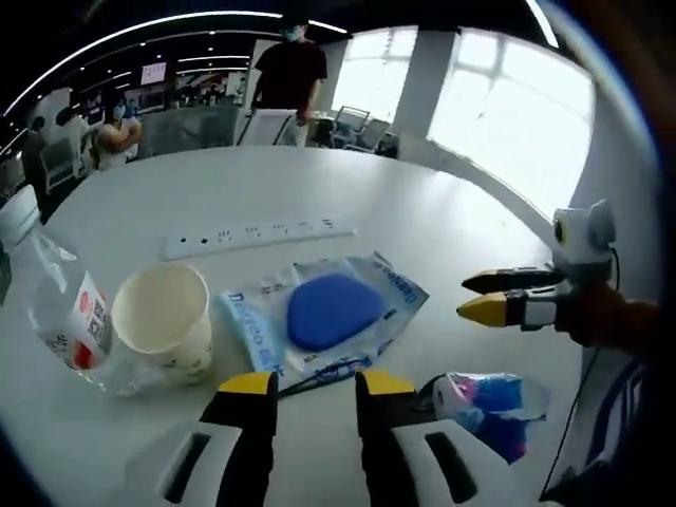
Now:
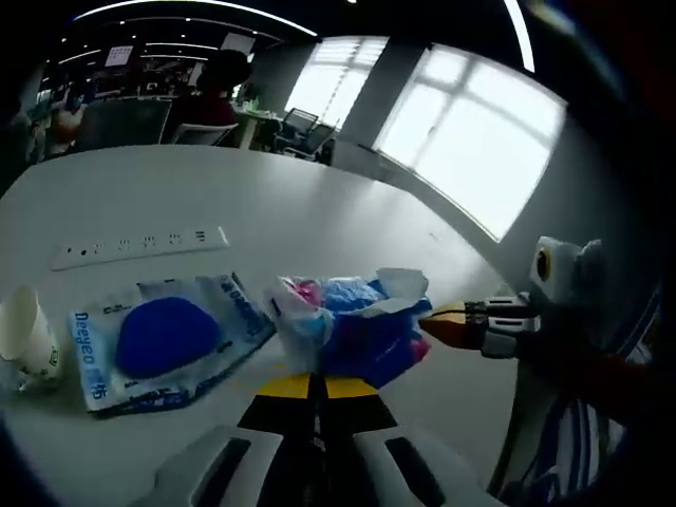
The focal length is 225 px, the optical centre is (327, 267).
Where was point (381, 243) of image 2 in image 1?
[471, 227]
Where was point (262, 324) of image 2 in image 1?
[416, 293]
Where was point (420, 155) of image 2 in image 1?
[474, 143]
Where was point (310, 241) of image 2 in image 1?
[421, 226]
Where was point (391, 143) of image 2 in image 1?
[443, 132]
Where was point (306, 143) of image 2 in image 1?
[362, 139]
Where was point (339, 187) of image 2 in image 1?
[421, 179]
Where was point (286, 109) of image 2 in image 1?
[334, 108]
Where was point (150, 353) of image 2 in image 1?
[325, 326]
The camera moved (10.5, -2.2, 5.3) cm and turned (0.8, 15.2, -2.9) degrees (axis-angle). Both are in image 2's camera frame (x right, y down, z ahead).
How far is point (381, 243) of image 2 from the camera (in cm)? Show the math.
In image 1: (471, 227)
Lens distortion: too large to triangulate
Estimated depth ≈ 49.6 cm
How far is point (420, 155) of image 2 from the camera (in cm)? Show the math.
In image 1: (474, 143)
Lens distortion: too large to triangulate
Estimated depth ≈ 196.9 cm
